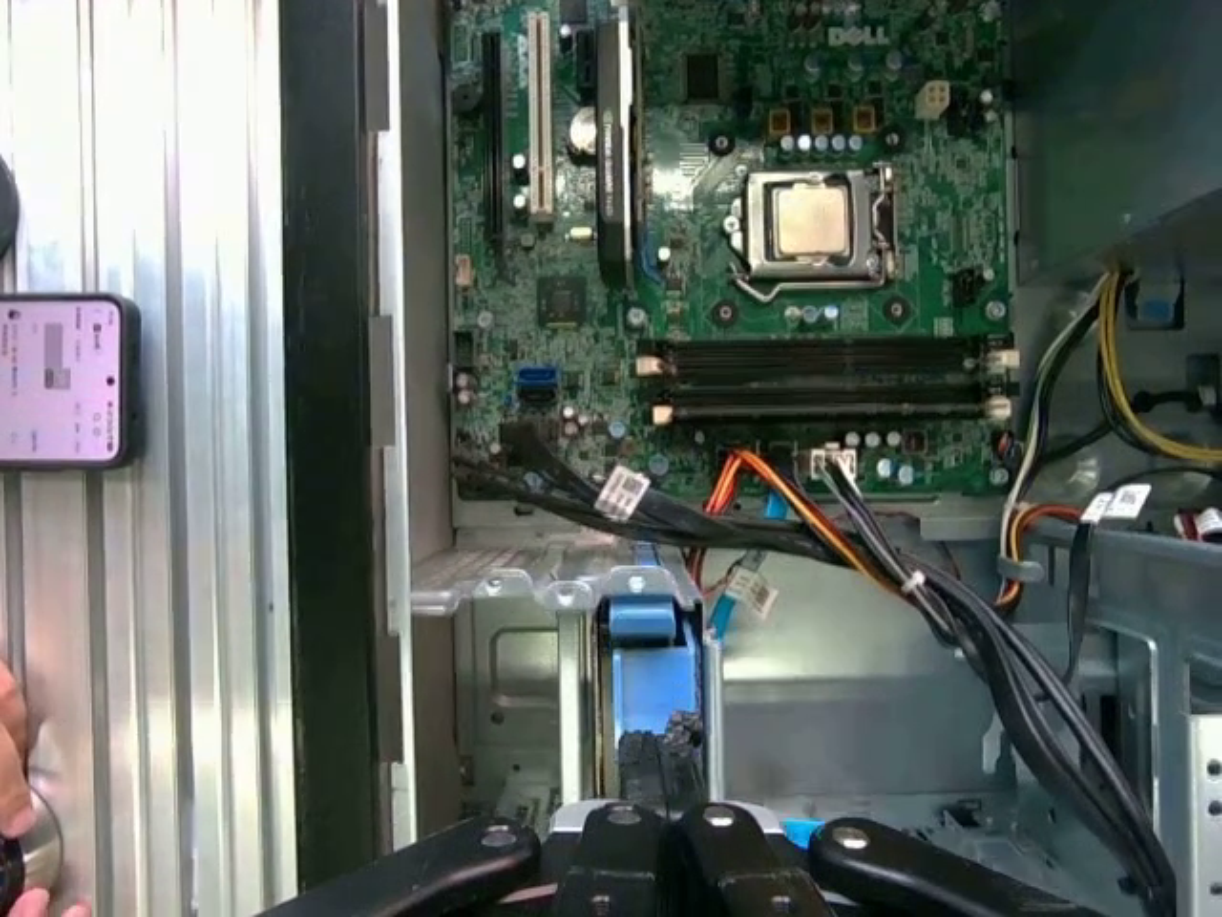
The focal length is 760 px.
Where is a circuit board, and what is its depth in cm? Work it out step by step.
Pixel: (867, 96)
Edges: (452, 251), (1006, 247)
Size in pixels = √((1006 − 452)² + (251 − 247)²) = 554 px
Real size ≈ 24.6 cm
Distance from the camera = focal length × real size ÷ size in pixels = 760 × 24.6 ÷ 554 = 33.7 cm
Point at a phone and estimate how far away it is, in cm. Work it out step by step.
Pixel: (69, 344)
Edges: (69, 295), (69, 469)
Size in pixels = 469 − 295 = 174 px
Real size ≈ 7.9 cm
Distance from the camera = focal length × real size ÷ size in pixels = 760 × 7.9 ÷ 174 = 34.5 cm
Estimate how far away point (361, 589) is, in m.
0.176
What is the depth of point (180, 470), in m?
0.353
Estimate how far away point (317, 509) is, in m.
0.175
